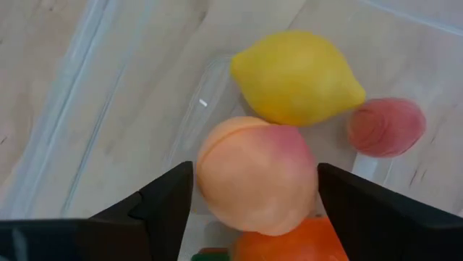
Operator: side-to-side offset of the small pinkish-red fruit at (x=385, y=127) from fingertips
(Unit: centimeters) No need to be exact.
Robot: Estimate: 6 cm to the right.
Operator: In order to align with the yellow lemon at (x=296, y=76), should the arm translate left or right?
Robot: Going by the photo, right.
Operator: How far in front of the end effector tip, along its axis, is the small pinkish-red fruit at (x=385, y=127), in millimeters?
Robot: I'd say 8 mm.
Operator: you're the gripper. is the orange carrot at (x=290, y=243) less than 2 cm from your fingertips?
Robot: nope
